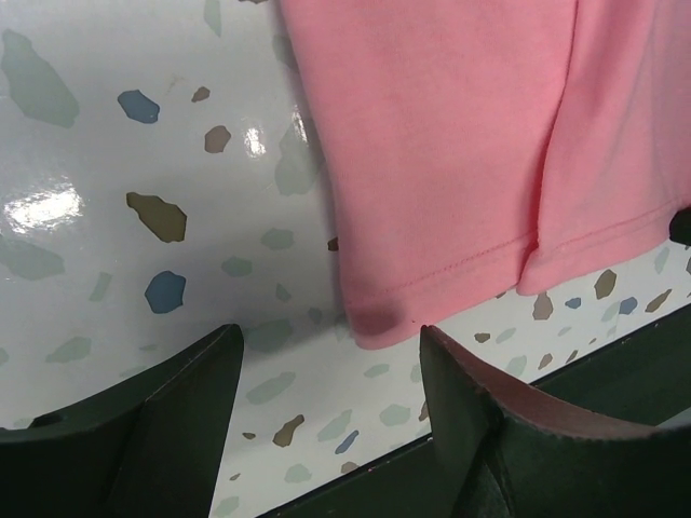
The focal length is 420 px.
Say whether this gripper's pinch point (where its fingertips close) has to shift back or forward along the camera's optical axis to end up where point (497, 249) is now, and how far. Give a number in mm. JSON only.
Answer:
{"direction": "forward", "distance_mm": 25}

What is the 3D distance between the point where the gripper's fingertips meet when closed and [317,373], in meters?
0.035

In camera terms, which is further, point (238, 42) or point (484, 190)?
point (484, 190)

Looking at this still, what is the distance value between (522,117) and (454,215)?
0.043m

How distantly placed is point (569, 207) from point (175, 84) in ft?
0.483

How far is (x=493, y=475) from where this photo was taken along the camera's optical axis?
2.89 inches

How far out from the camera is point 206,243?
13.2 cm

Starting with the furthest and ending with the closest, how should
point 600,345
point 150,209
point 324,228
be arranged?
point 600,345 > point 324,228 > point 150,209

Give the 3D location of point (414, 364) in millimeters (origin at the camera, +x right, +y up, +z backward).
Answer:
(28, -47, -194)

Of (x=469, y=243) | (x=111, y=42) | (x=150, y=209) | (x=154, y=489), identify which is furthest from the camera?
(x=469, y=243)

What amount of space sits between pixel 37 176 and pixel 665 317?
32.0cm

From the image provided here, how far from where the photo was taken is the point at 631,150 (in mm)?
173

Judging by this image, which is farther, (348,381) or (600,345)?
(600,345)

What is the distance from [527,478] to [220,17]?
12.0 centimetres

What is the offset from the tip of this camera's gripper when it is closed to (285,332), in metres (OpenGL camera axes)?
(-0.017, -0.002, -0.011)

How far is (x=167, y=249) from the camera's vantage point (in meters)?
0.129

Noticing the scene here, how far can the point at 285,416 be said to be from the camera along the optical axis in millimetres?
180

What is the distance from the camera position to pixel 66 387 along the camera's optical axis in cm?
13.8

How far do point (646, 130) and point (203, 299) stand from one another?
0.188 meters

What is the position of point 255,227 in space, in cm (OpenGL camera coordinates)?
(-3.1, 1.1, -13.6)

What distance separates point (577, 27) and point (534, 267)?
0.292ft

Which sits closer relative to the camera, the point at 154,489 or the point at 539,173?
the point at 154,489

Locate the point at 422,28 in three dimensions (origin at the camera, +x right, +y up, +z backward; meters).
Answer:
(0.021, 0.070, -0.125)

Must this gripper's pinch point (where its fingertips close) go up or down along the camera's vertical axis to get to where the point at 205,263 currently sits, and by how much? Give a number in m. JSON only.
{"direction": "up", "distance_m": 0.024}

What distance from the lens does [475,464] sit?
8.4 centimetres

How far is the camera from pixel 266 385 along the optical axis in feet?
0.553

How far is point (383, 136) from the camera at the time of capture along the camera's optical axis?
13.7 cm
